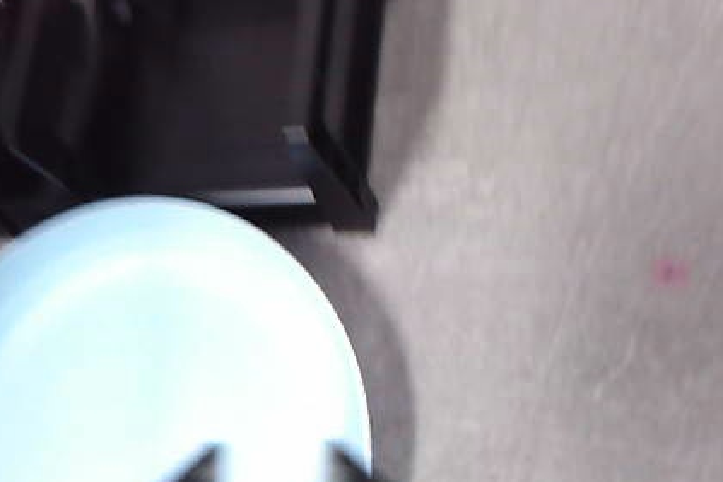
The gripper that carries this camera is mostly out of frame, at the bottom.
Q: Left or right of the gripper: the plate rack at (55, 93)?
A: left
Q: Distance of the blue plate at (127, 419) from the gripper fingertips?
A: 7.1 in
Q: Quick one: depth of the plate rack at (55, 93)?
A: 11.8 in
Q: How much higher or lower than the tool line is the plate rack at (55, 93), as seen by the wrist camera?
A: up 1.7 in
